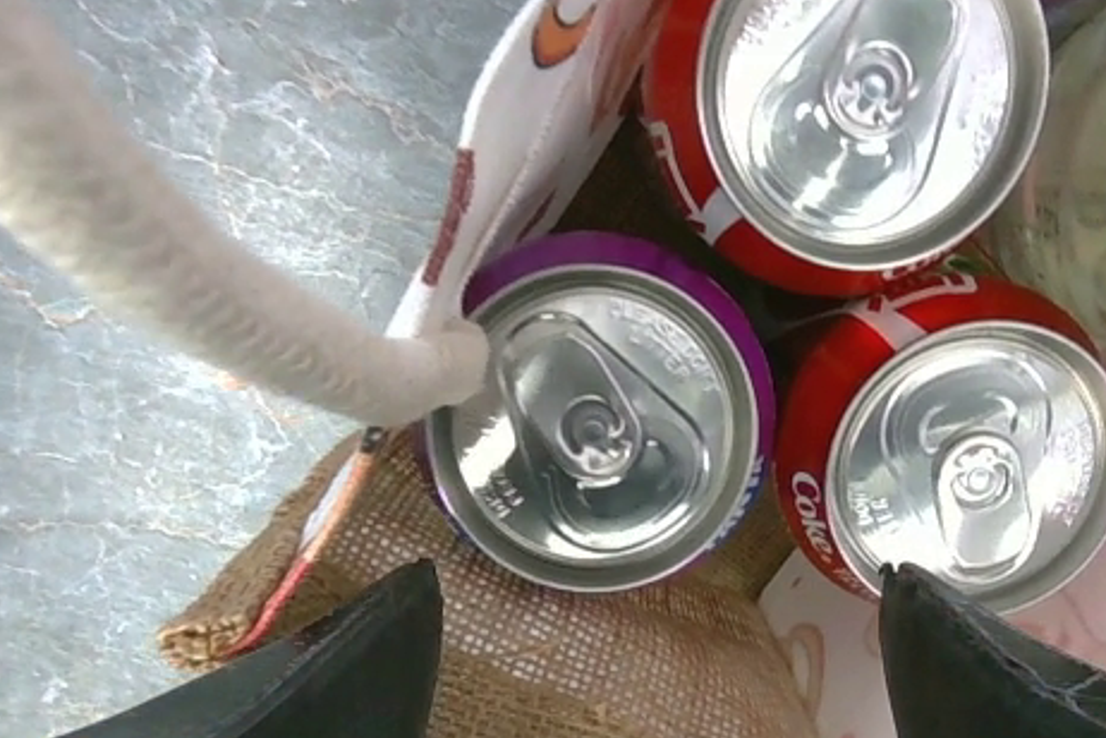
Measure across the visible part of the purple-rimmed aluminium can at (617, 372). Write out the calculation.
True span ≈ 5.8 cm
Opposite edges: (556, 585), (654, 244)
Span in the image = √((654 - 556)² + (585 - 244)²) = 355 px
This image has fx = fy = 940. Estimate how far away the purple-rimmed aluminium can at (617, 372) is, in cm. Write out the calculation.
Distance = focal length × true span / span in the image = 940 × 5.8 / 355 = 15.4 cm
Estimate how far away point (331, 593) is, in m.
0.139
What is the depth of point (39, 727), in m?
0.289
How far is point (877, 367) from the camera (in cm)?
15.3
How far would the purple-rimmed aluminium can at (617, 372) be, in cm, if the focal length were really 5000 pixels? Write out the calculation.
Distance = focal length × true span / span in the image = 5000 × 5.8 / 355 = 81.7 cm
